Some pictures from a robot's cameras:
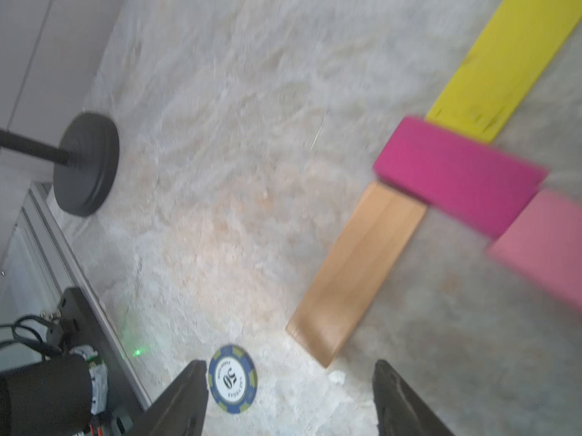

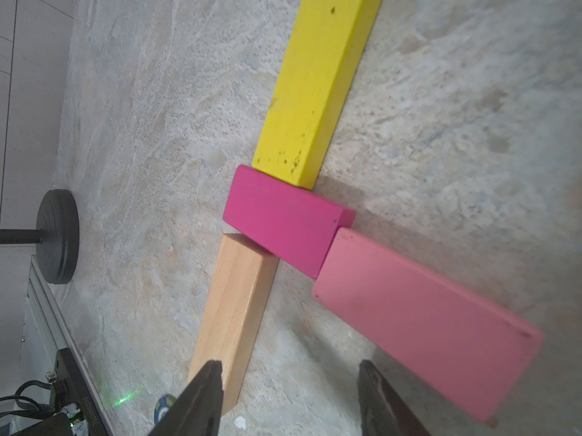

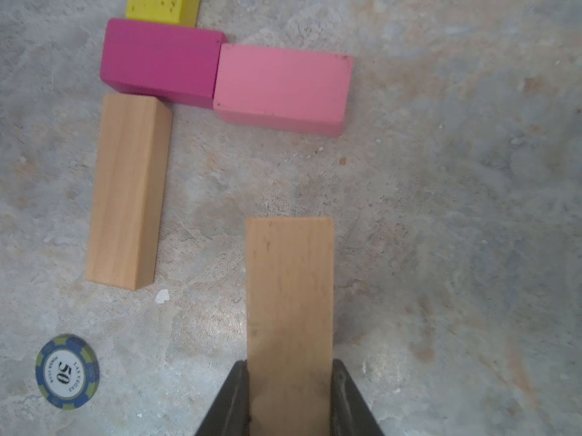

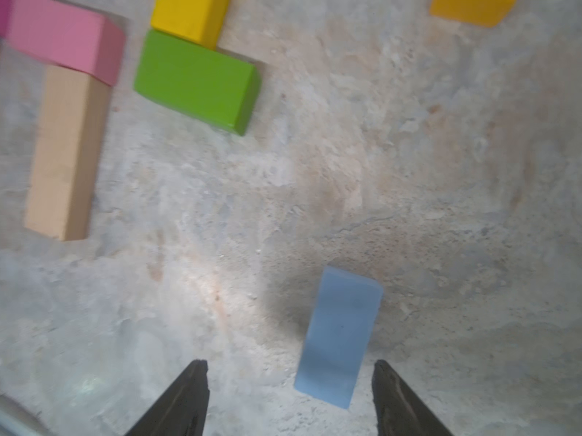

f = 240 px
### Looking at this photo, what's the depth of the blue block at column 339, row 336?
Roughly 113 mm.

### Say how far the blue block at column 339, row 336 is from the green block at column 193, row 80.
Roughly 139 mm.

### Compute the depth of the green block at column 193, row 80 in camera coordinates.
Roughly 127 mm.

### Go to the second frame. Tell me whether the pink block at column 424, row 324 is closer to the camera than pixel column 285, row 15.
Yes.

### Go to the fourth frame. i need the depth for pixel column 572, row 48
Roughly 114 mm.

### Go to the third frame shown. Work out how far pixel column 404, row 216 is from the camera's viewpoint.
Roughly 121 mm.

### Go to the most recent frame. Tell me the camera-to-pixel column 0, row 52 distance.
Roughly 164 mm.

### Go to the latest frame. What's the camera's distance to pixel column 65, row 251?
Roughly 159 mm.

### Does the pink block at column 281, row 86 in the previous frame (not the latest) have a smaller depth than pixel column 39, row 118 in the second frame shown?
Yes.

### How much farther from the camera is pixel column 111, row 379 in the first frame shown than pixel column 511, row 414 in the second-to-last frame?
93 mm.

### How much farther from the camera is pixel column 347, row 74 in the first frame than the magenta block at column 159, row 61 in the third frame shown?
37 mm.

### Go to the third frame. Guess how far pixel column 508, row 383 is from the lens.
Roughly 114 mm.

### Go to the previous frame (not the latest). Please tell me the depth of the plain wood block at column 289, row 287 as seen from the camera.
Roughly 79 mm.

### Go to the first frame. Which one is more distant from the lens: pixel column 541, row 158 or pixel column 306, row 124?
Pixel column 306, row 124.

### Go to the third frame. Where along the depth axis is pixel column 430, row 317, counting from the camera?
Roughly 118 mm.

